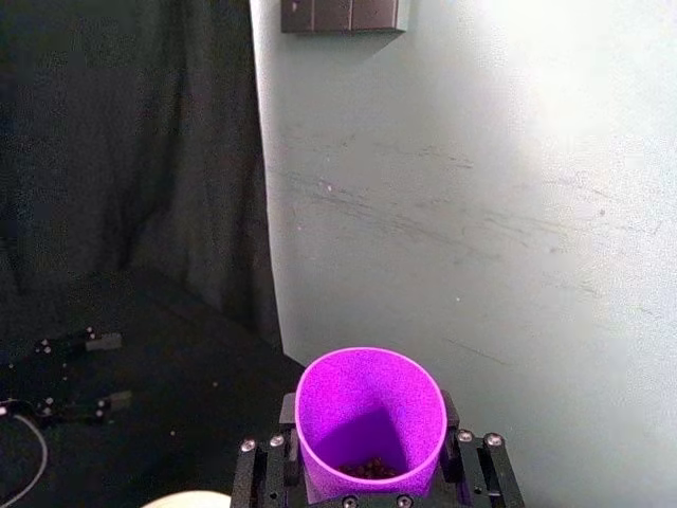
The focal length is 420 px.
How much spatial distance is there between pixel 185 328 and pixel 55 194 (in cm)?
36.0

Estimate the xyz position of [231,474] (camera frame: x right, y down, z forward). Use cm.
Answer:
(-11.8, 24.3, 45.6)

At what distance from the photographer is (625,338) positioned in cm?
59.5

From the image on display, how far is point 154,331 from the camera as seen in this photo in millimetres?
678

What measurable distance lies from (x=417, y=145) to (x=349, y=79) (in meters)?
0.19

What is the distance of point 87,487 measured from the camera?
17.10 inches

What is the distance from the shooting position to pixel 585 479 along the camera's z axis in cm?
69.6

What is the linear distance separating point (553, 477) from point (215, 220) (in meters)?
0.84

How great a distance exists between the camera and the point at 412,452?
0.16m

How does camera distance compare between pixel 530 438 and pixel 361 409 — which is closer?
pixel 361 409

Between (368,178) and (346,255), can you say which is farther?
(346,255)

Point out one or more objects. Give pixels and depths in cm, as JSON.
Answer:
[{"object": "dark curtain", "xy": [128, 139], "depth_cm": 80.4}, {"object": "socket strip", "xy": [341, 16], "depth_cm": 71.5}]

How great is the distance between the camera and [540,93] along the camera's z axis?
0.58 metres

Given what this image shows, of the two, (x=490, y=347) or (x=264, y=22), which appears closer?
(x=490, y=347)

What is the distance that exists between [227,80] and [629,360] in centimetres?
85.5

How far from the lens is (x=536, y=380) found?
701mm

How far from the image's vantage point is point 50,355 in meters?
0.41

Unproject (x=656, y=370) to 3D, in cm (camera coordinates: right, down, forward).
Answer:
(44.8, 16.4, 58.0)
